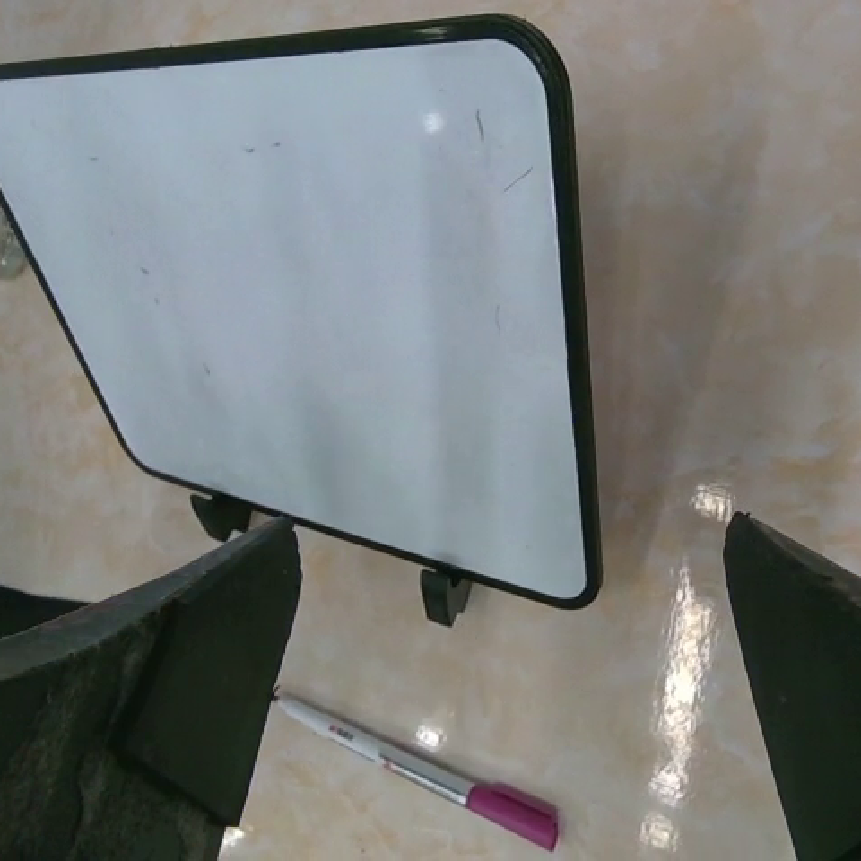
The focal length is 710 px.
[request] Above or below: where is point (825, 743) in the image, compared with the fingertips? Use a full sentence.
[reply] In the image, point (825, 743) is below the fingertips.
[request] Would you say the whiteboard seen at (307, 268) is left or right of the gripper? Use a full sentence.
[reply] To bring the tool in line with the whiteboard seen at (307, 268), nudge it left.
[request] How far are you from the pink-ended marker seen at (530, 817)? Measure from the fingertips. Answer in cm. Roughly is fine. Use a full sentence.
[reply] Right now, the pink-ended marker seen at (530, 817) is 21 centimeters from the gripper tips.
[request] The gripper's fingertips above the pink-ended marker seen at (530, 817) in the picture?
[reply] Yes.
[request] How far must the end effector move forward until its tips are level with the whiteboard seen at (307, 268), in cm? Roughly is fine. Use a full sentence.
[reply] The approach-axis offset between the TCP and the whiteboard seen at (307, 268) is 13 centimeters.
